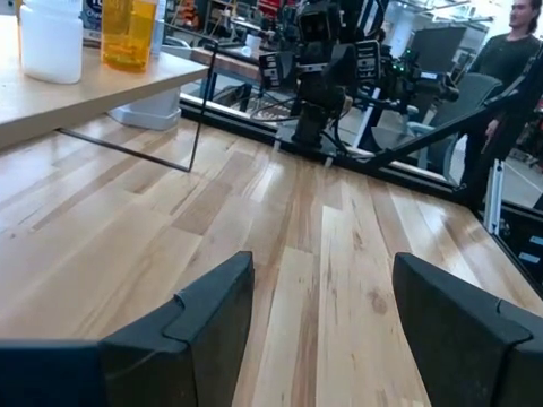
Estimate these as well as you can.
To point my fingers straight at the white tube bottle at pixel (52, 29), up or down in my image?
It has to go up to point at the white tube bottle at pixel (52, 29).
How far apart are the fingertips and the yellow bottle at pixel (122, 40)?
I estimate 301 mm.
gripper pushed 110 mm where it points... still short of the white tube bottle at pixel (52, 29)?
yes
